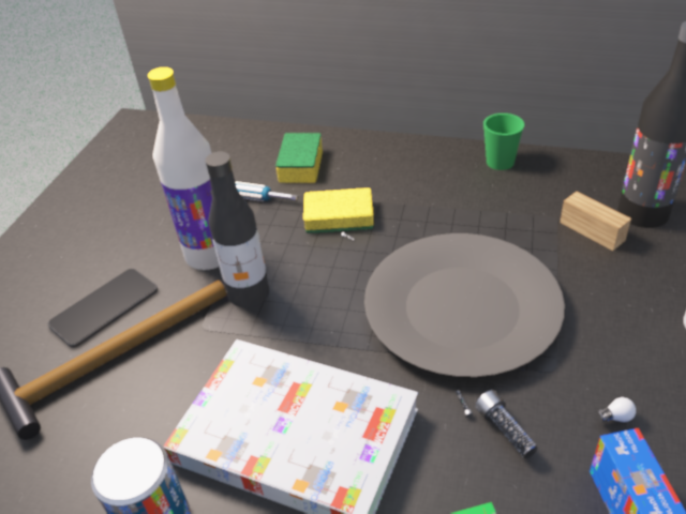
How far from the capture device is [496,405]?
809mm

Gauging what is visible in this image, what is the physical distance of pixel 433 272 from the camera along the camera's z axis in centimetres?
100.7

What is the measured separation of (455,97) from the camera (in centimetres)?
131.8

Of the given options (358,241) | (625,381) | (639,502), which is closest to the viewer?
(639,502)

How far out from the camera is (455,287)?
982 mm

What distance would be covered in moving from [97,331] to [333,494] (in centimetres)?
43.0

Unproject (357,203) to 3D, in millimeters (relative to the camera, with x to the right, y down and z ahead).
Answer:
(23, -83, 1096)

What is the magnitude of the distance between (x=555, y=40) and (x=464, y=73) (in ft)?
0.554

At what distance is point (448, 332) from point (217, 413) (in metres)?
0.314

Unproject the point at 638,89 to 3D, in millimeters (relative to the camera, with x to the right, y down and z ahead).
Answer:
(512, -291, 1211)

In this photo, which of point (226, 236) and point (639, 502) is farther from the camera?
point (226, 236)

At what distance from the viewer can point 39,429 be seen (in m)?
0.855

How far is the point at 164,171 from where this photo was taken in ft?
3.090

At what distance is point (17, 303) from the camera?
3.384ft

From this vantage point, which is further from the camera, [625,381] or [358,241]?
[358,241]

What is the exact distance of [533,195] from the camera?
1.128 m

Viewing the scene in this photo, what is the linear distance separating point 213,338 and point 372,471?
0.312 meters

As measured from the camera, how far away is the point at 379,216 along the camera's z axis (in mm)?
1115

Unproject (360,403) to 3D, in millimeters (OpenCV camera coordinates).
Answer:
(21, 170, 816)

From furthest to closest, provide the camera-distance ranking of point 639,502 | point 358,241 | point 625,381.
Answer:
point 358,241 > point 625,381 > point 639,502

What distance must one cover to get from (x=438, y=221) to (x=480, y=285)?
15.6 cm

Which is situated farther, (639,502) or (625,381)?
(625,381)

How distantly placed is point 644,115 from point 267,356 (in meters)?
0.603
